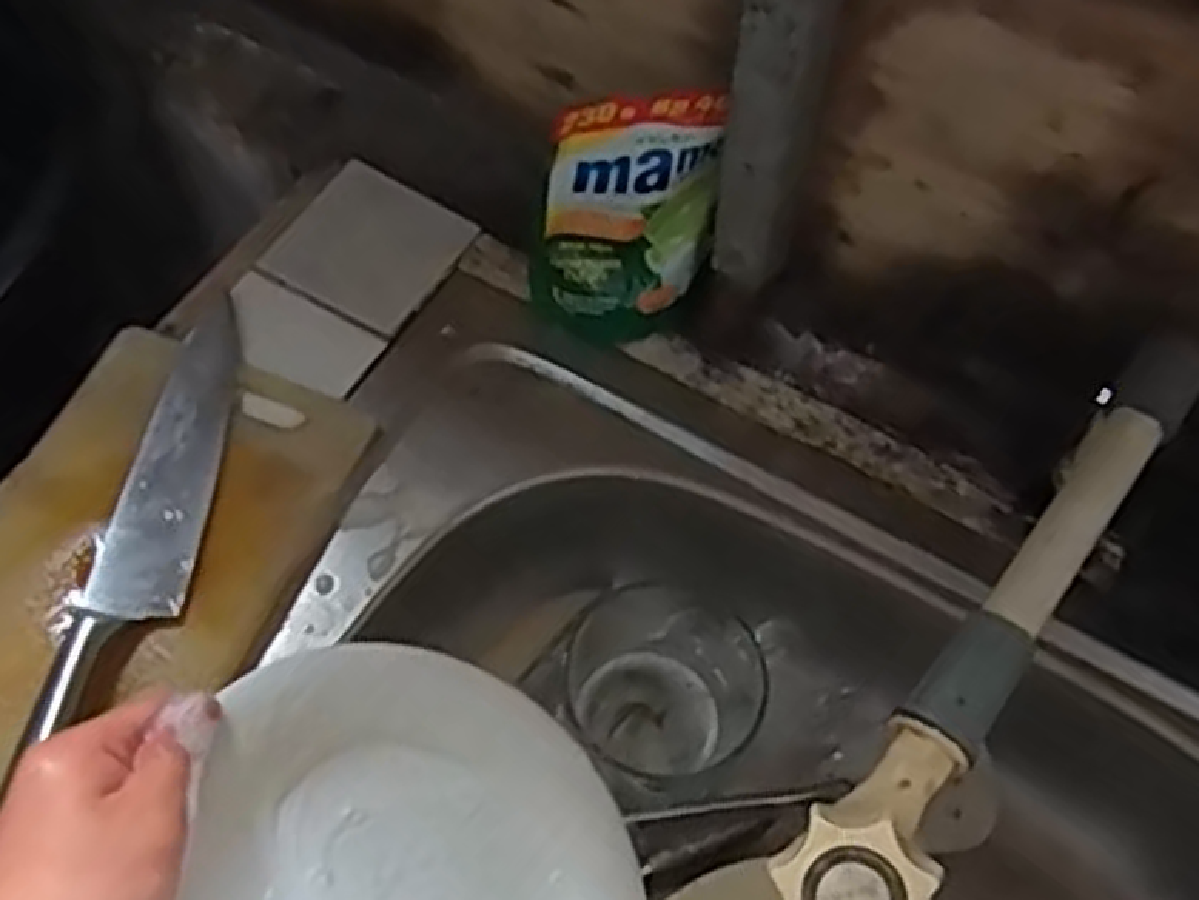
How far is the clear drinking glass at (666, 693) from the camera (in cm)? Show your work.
Endpoints: (565, 680), (767, 680)
Physical size ~ 10.9 cm
Apparent size = 767 - 565 = 202 px
Focal length ~ 1190 px
Depth = focal length * physical size / apparent size = 1190 * 10.9 / 202 = 64.2 cm
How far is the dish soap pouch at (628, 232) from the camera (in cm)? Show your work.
Endpoints: (622, 96), (622, 342)
Physical size ~ 12.3 cm
Apparent size = 342 - 96 = 246 px
Depth = focal length * physical size / apparent size = 1190 * 12.3 / 246 = 59.5 cm
